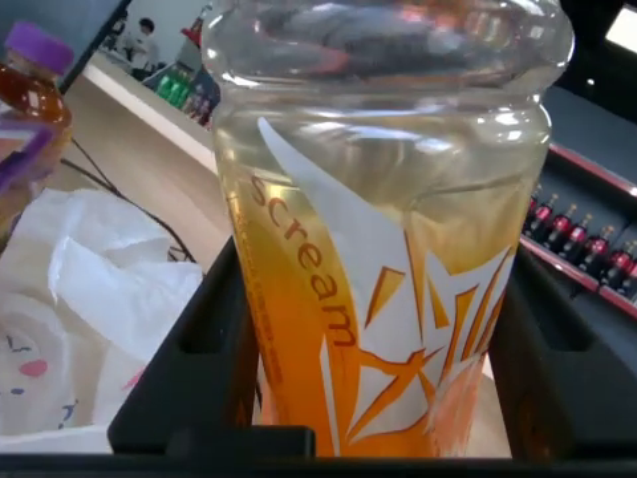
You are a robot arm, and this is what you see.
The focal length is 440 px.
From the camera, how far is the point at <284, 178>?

The point at <284, 178> sits about 6.9cm away.

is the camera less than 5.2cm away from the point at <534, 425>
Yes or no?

No.

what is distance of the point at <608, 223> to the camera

Depth: 159.0cm.

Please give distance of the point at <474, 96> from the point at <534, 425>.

Approximately 5.8cm.

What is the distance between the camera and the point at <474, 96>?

Maybe 7.0cm.

